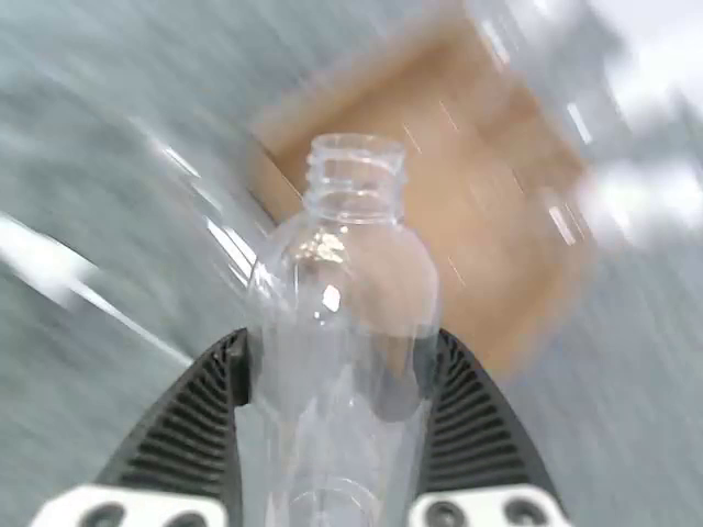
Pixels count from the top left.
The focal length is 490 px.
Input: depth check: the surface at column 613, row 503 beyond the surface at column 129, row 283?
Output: Yes.
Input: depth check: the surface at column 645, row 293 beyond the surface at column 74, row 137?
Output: Yes.
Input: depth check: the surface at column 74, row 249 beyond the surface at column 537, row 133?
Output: No.
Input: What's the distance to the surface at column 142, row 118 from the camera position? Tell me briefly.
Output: 26.1 cm.
